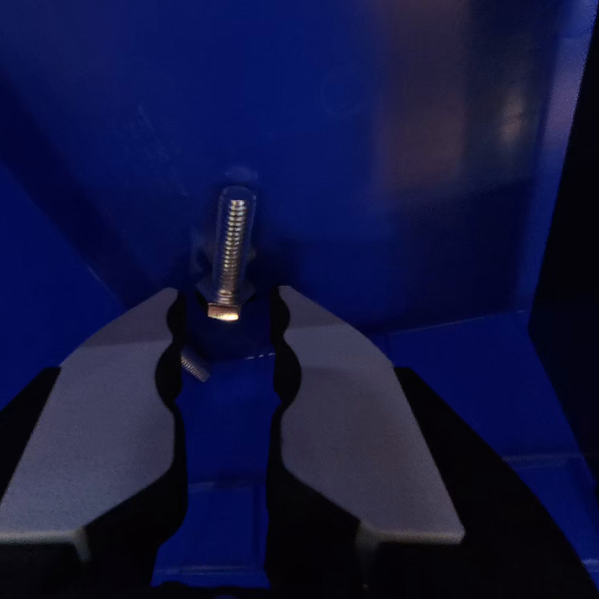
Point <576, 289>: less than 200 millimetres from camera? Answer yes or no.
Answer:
Yes
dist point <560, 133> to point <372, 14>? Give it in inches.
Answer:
2.0
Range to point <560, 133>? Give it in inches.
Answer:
4.4
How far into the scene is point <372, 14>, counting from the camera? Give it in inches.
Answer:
3.5
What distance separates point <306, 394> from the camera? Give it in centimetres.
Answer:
8.7
